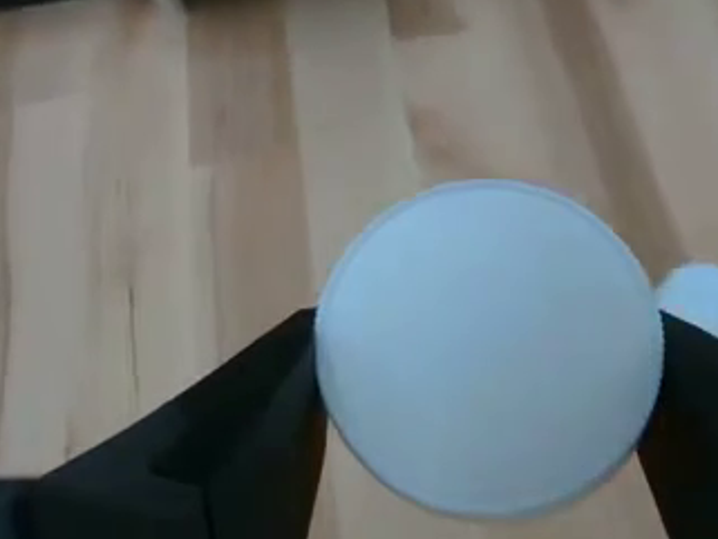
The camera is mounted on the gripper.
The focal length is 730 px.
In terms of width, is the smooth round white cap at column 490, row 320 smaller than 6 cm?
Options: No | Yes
Yes
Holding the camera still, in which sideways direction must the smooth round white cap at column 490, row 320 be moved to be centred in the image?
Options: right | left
left
